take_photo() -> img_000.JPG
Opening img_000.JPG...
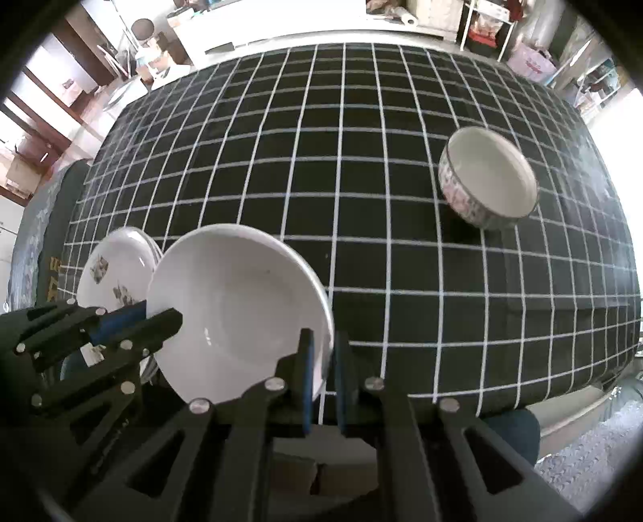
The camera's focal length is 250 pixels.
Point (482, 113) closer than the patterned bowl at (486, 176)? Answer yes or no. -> No.
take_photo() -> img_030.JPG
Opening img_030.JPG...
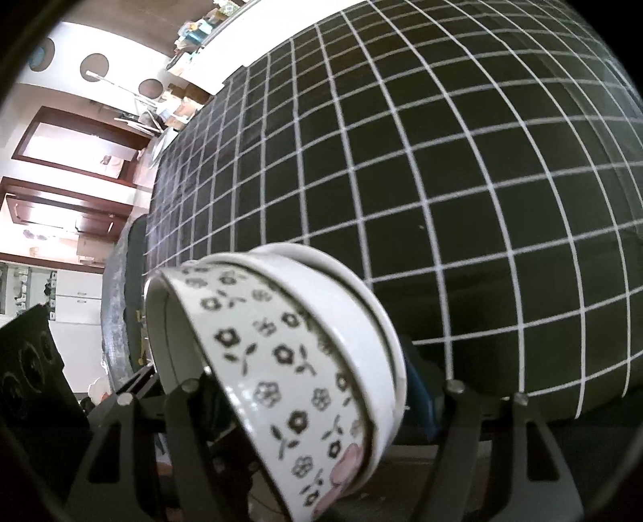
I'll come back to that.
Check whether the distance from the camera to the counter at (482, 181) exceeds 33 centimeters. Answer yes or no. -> No.
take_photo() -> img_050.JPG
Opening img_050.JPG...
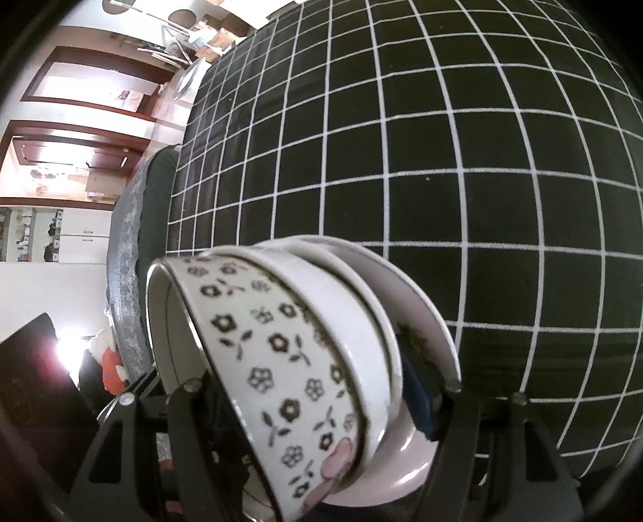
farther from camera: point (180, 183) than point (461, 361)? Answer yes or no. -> Yes.
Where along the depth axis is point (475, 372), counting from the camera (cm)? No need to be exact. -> ~14 centimeters.
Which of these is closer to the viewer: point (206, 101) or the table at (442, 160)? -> The table at (442, 160).
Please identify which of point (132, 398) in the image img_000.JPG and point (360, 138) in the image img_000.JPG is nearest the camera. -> Point (132, 398) in the image img_000.JPG.
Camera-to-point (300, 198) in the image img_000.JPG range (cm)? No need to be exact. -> ~25 centimeters.
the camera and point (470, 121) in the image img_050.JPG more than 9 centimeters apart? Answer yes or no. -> Yes.
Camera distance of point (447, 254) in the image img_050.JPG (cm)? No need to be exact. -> ~15 centimeters.
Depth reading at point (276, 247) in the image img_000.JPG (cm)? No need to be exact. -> ~13 centimeters.
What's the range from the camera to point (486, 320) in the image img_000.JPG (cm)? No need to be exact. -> ~20 centimeters.
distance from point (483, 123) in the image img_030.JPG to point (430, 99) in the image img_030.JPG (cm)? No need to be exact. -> ~6 centimeters.
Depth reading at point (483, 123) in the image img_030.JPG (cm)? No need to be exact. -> ~15 centimeters.
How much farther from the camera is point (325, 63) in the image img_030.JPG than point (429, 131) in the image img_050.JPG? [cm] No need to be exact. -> 11 centimeters.
